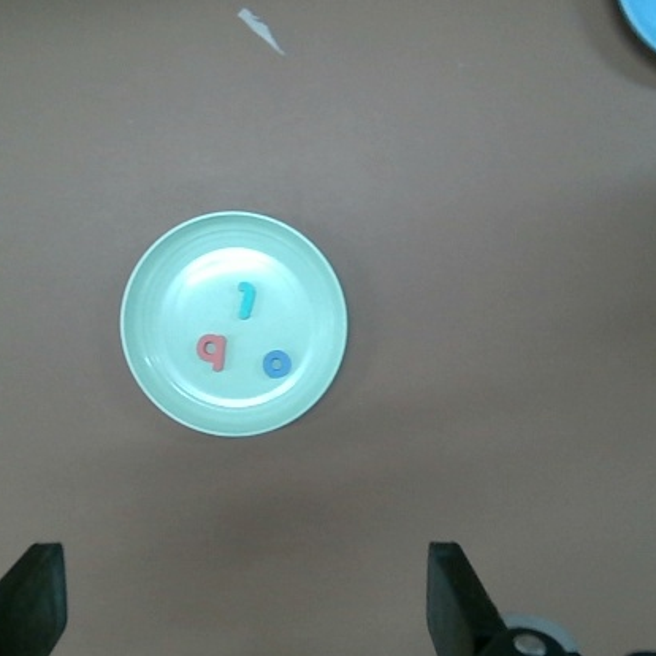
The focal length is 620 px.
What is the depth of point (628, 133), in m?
0.559
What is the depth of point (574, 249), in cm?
56.4
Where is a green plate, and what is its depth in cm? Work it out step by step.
Position in the image: (235, 324)
Edges: (121, 324), (346, 324)
Span in the image = 346 - 121 = 225 px
Physical span ~ 19.8 cm
Distance from the camera = focal length * physical span / span in the image = 620 * 19.8 / 225 = 54.6 cm
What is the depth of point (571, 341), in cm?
56.9
